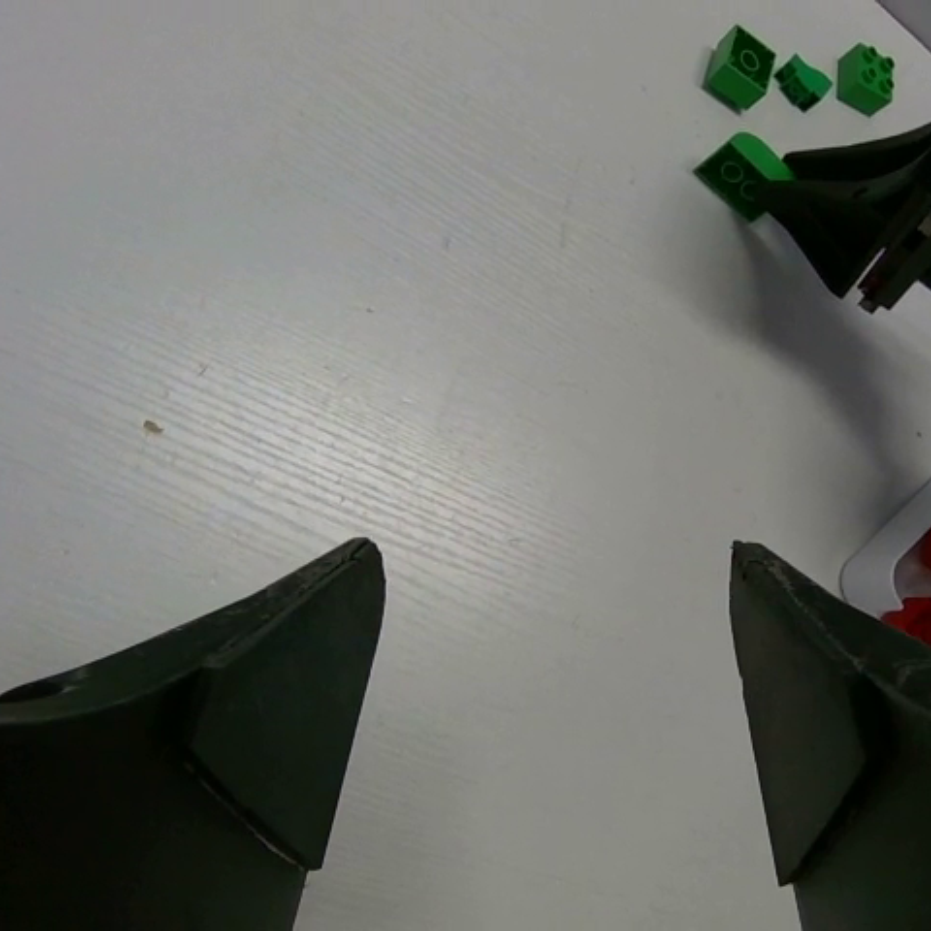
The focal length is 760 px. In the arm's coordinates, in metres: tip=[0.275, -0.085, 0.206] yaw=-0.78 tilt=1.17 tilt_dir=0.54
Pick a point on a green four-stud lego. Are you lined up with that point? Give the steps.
Green four-stud lego: at (739, 68)
Going straight down, the gripper lands at: (337, 599)
Gap right in the image ≈ 0.199 m
Gap up in the image ≈ 0.311 m
Image right, in the arm's axes = (cos(yaw), sin(yaw)) = (cos(-0.78), sin(-0.78)) = (0.711, -0.703)
Image up, in the arm's axes = (-sin(yaw), cos(yaw)) = (0.703, 0.711)
Move = gap right * image right + gap up * image up = 0.199 * (0.711, -0.703) + 0.311 * (0.703, 0.711) = (0.360, 0.081) m
Target = tip + move = (0.275, -0.085) + (0.360, 0.081) = (0.635, -0.004) m
Distance to move = sqrt(0.360^2 + 0.081^2) = 0.369 m
Lined up (within 0.02 m)? 0.369 >= 0.02, so no
